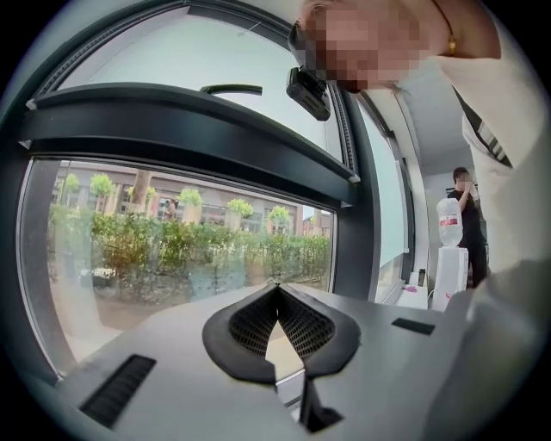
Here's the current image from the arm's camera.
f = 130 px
What distance separates the point at [344, 108] from the camera? -> 35.3 cm.
Give me the range from the camera to the point at [243, 276]. -> 26.4 cm.
Give me the range from the camera to the point at [203, 274]. -> 22.5 cm.
I want the one farther from the camera, the point at [363, 281] or the point at [185, 223]. -> The point at [363, 281].
